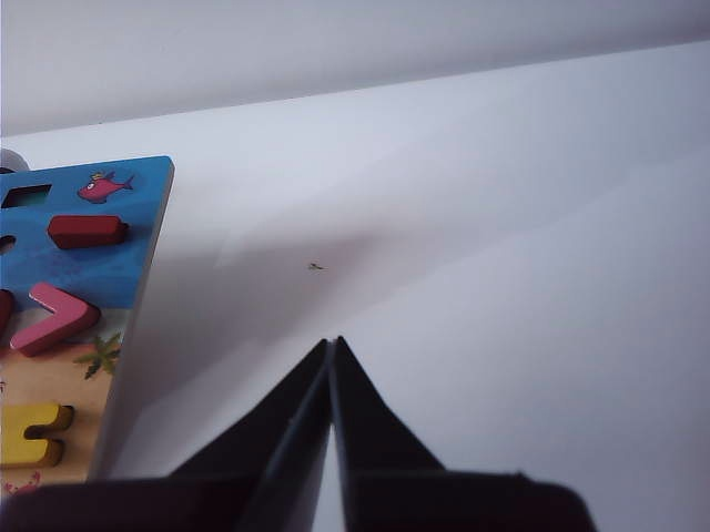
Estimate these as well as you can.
Query: From the viewpoint of this shot, is point (165,167) under 60 cm away?
Result: yes
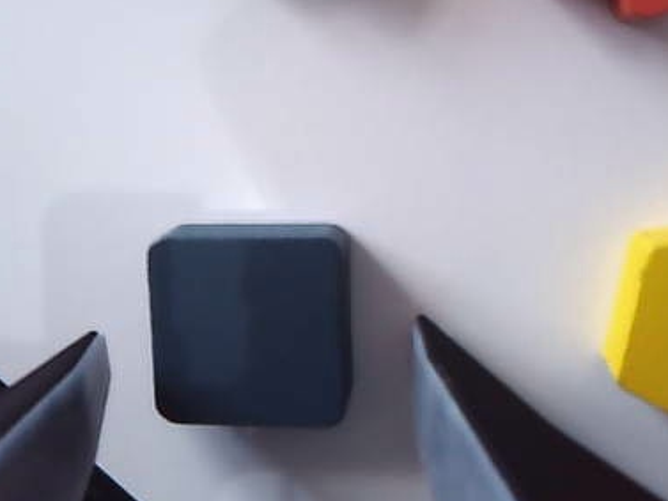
Query: From the viewpoint of this shot, is point (424,80) under 20 cm away?
Result: yes
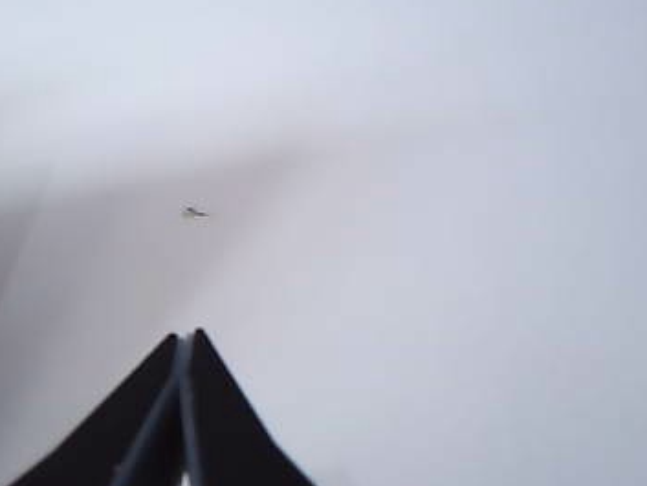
Query: From the viewpoint of this shot, is point (52,391) under 10 cm away?
Result: no
